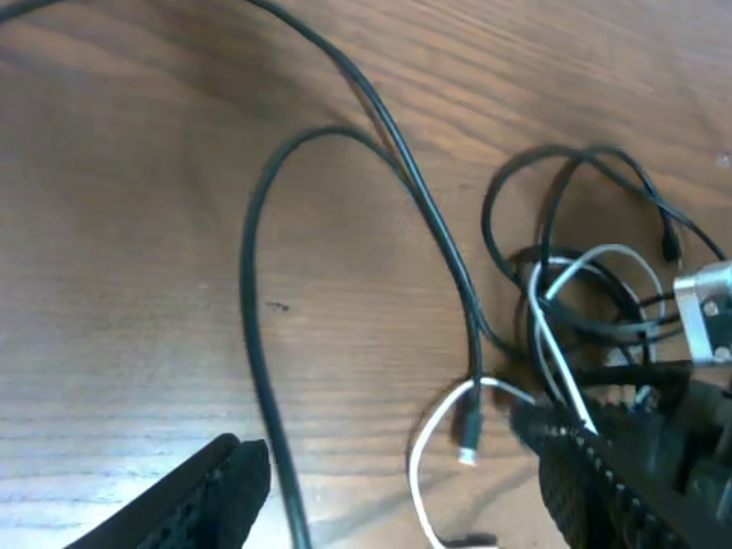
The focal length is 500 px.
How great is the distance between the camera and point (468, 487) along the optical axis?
278 millimetres

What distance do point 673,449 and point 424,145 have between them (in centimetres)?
19.5

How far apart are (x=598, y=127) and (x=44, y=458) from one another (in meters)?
0.369

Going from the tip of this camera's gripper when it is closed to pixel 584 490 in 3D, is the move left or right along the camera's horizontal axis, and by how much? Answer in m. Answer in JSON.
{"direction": "right", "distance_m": 0.030}

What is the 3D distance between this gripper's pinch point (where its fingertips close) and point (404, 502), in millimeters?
189

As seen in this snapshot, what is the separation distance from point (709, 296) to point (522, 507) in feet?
0.555

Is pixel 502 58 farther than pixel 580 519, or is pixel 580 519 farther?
pixel 502 58

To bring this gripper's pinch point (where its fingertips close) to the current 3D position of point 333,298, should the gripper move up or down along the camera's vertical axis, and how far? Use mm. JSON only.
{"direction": "up", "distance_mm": 22}

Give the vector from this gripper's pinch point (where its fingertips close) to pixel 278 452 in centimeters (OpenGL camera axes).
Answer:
(-4.7, -5.0, -14.3)

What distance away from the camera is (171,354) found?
0.224m

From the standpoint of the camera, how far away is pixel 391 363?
0.265 m

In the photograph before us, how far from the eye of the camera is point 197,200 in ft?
0.763

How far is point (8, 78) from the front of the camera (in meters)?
0.208

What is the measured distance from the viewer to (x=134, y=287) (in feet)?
0.723

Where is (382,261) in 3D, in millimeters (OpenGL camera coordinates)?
(9, 7, -267)

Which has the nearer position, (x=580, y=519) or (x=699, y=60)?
(x=580, y=519)

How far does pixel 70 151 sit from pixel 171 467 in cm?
14.1

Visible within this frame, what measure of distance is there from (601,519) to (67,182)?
225 millimetres

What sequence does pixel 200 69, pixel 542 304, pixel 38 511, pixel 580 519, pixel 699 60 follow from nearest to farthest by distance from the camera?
pixel 580 519 → pixel 38 511 → pixel 200 69 → pixel 542 304 → pixel 699 60

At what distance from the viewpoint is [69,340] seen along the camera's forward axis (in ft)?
0.688

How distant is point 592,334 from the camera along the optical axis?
313 millimetres

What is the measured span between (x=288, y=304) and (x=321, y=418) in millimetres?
59

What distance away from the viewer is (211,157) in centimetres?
23.7

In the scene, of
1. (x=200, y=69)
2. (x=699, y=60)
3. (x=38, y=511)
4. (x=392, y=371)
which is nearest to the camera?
(x=38, y=511)

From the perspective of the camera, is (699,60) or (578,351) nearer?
(578,351)

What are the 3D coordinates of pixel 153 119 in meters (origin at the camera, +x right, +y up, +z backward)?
(-0.095, 0.069, -0.228)

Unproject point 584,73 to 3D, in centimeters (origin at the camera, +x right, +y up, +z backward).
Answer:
(15.5, 14.2, -33.9)
